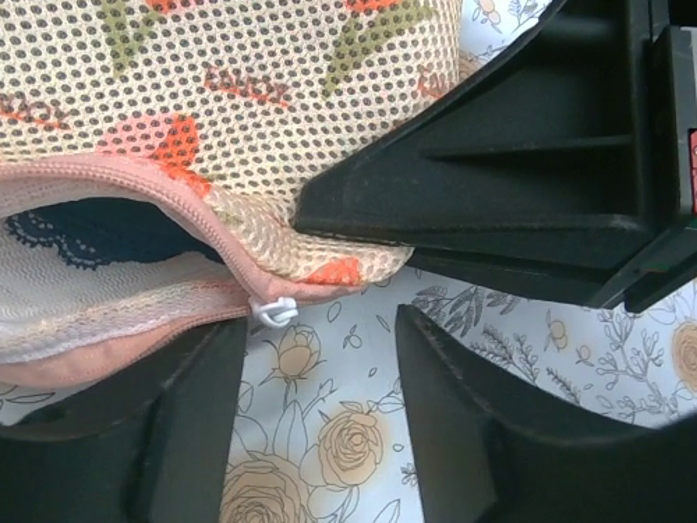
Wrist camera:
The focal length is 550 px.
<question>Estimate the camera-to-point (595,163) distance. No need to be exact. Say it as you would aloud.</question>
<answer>Thirteen centimetres.</answer>
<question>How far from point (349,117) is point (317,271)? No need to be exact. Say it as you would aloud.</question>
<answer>Four centimetres.</answer>
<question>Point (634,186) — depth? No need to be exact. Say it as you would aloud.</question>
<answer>Twelve centimetres.</answer>
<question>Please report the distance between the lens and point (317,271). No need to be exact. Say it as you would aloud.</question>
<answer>Thirteen centimetres.</answer>
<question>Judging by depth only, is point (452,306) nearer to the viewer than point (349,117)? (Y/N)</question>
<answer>N.</answer>
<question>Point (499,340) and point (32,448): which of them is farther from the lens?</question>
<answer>Point (499,340).</answer>
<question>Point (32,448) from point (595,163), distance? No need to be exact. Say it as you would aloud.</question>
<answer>Thirteen centimetres.</answer>
